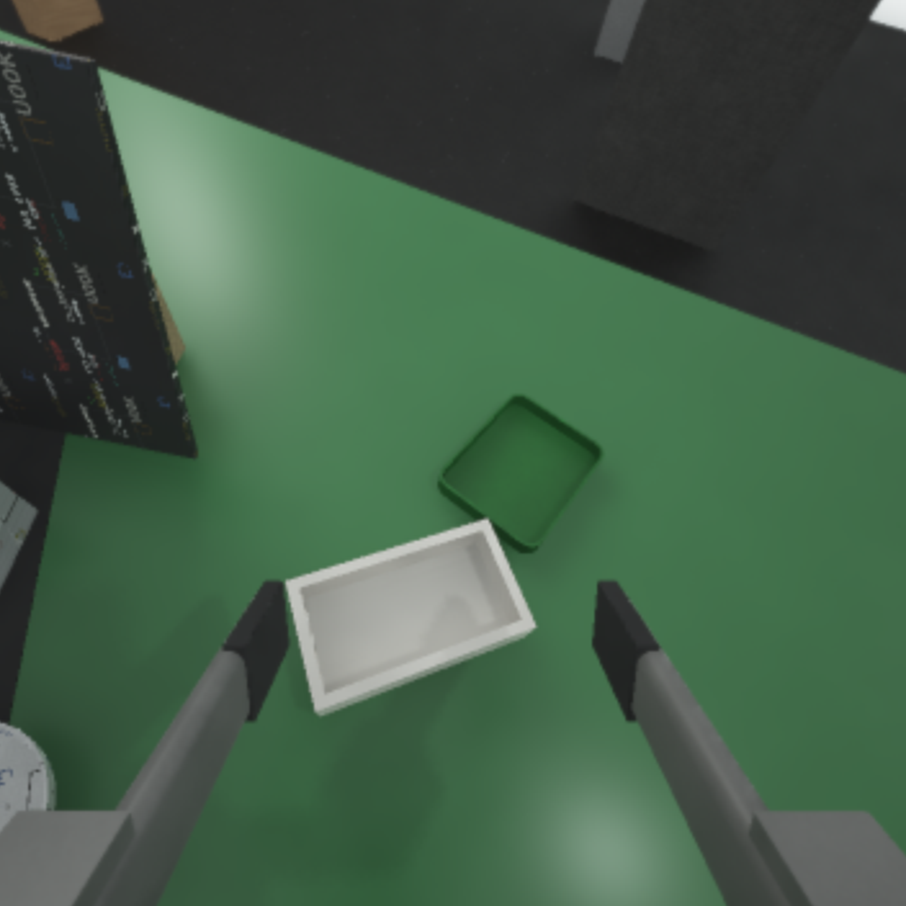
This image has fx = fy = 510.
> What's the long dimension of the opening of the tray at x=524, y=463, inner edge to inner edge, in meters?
0.07 meters
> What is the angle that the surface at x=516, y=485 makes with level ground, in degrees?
0 deg
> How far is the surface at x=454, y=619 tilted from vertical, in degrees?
90 deg
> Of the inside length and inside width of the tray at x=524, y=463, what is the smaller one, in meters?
0.06 meters
